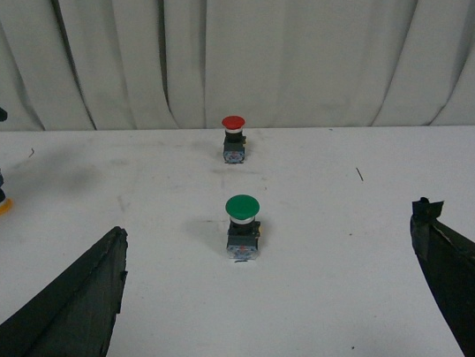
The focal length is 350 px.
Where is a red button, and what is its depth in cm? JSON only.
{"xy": [233, 122], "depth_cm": 58.0}
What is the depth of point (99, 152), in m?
0.65
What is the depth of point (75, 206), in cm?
52.4
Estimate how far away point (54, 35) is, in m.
0.60
